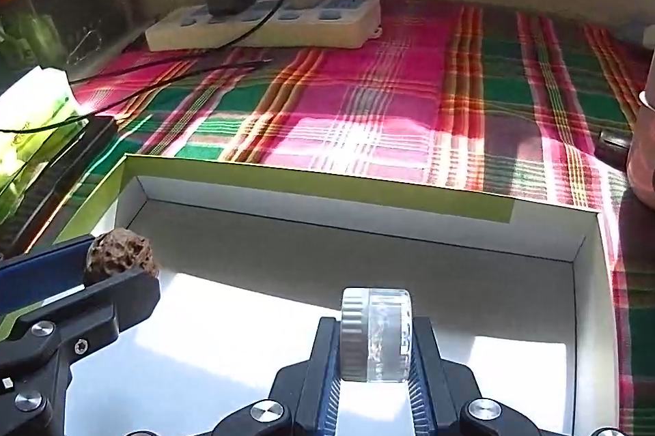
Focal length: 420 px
<question>On a slide of this picture viewed from its printed side, which way from the white ribbed lid is the walnut, right or left?</question>
<answer>Left</answer>
<question>Hooking the walnut and towing it rightward across the picture would take it which way, toward the centre or away from the centre?</question>
<answer>Toward the centre</answer>
